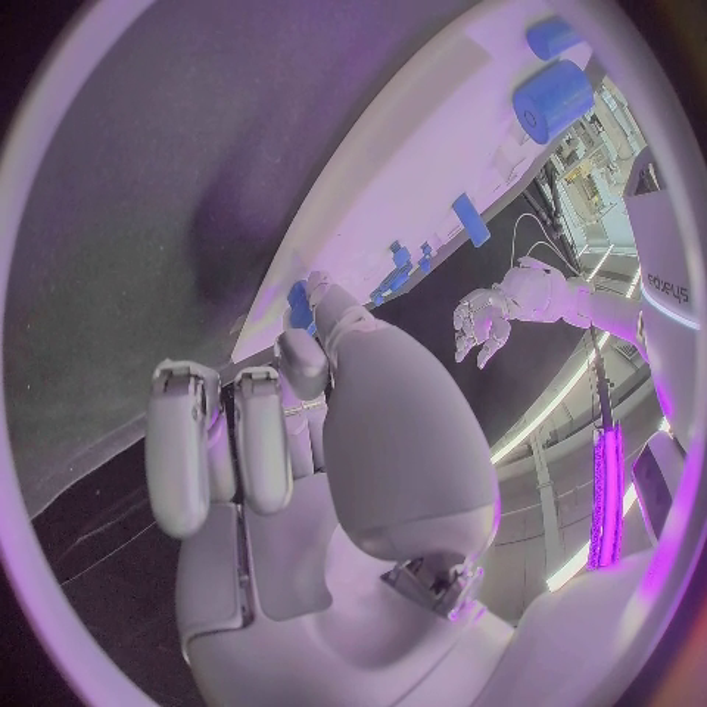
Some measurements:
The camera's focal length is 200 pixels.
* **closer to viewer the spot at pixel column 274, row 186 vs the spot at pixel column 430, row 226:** The spot at pixel column 274, row 186
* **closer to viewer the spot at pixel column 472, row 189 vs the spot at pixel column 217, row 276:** The spot at pixel column 217, row 276
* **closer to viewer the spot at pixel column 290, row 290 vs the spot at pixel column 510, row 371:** The spot at pixel column 290, row 290
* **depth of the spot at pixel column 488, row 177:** 135 mm
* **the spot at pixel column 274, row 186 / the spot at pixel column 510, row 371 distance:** 1441 mm
